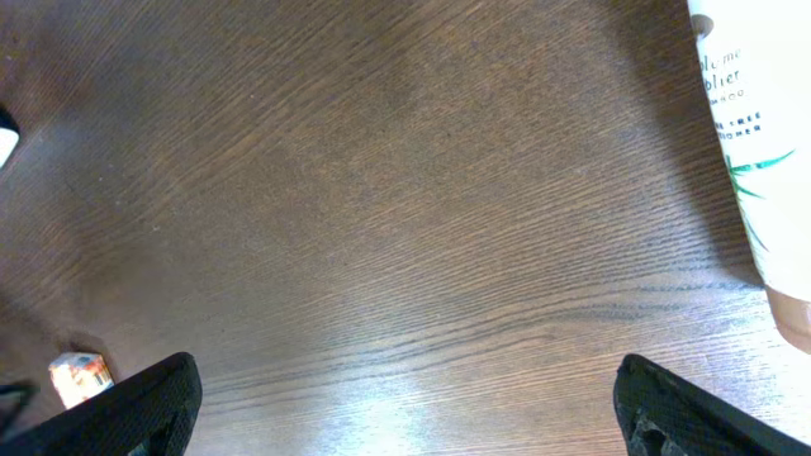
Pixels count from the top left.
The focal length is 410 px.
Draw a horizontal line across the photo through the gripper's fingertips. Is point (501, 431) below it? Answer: yes
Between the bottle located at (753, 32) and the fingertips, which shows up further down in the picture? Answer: the fingertips
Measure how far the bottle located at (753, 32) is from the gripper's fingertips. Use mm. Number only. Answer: 139
